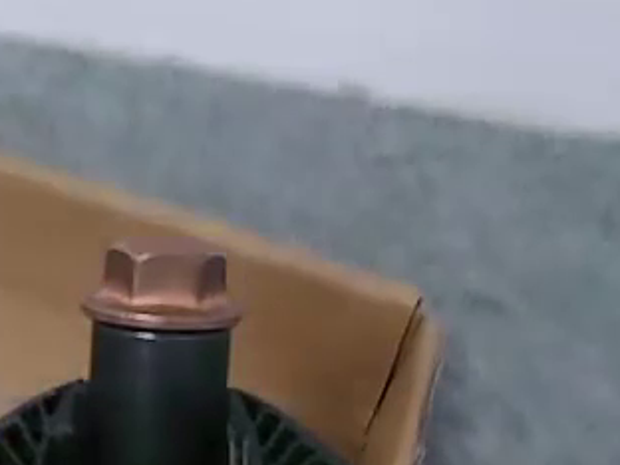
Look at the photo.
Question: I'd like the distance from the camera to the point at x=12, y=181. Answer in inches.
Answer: Estimated at 8 in.

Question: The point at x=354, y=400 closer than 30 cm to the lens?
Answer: Yep

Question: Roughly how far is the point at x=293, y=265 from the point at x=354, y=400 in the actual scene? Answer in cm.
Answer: Roughly 4 cm.

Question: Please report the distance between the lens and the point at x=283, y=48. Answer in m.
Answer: Approximately 0.34 m.

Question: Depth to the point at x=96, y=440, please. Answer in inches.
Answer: Around 4 in.

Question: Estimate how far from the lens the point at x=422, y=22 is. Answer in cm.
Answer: 33 cm.

